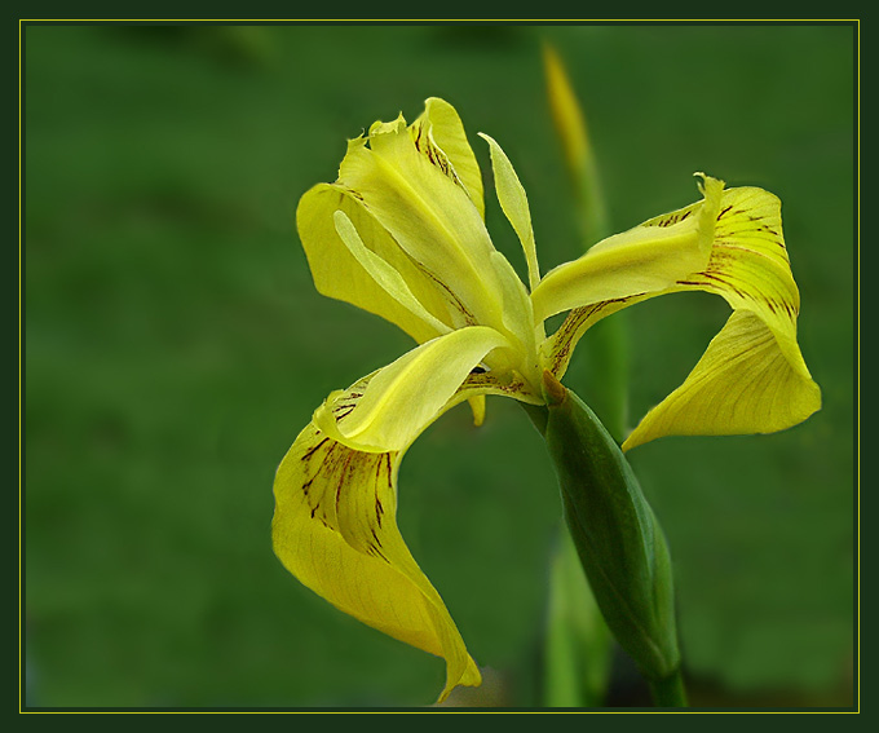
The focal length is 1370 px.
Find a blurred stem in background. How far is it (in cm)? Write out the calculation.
Position in the image: (610, 400)
Endpoints: (553, 48), (579, 705)
Span in the image = sqrt((579 - 553)^2 + (705 - 48)^2) = 658 px
Real span ≈ 12.9 cm
Depth = focal length * real span / span in the image = 1370 * 12.9 / 658 = 26.9 cm
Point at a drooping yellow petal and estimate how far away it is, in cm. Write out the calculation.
Position in the image: (360, 543)
Endpoints: (295, 442), (453, 685)
Span in the image = sqrt((453 - 295)^2 + (685 - 442)^2) = 290 px
Real span ≈ 4.0 cm
Depth = focal length * real span / span in the image = 1370 * 4.0 / 290 = 18.9 cm
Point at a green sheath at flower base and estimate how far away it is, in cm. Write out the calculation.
Position in the image: (614, 533)
Endpoints: (547, 372), (666, 678)
Span in the image = sqrt((666 - 547)^2 + (678 - 372)^2) = 328 px
Real span ≈ 4.7 cm
Depth = focal length * real span / span in the image = 1370 * 4.7 / 328 = 19.6 cm
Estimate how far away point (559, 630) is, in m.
0.274
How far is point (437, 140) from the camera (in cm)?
22.0
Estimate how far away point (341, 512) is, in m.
0.190
